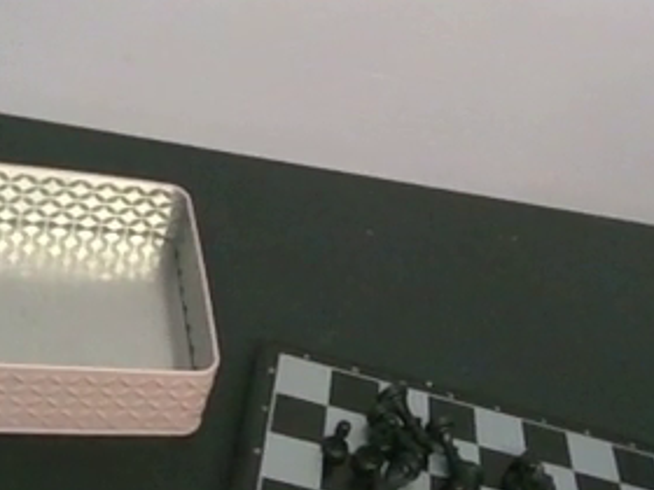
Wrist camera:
Along the viewing direction, how far away is the spot at pixel (17,430)?
48 cm
depth from camera for the spot at pixel (631,103)
83 cm
Work out how far the spot at pixel (293,208) is from the camera's viewpoint.
72 cm
Range to the spot at pixel (412,148)?
82 cm
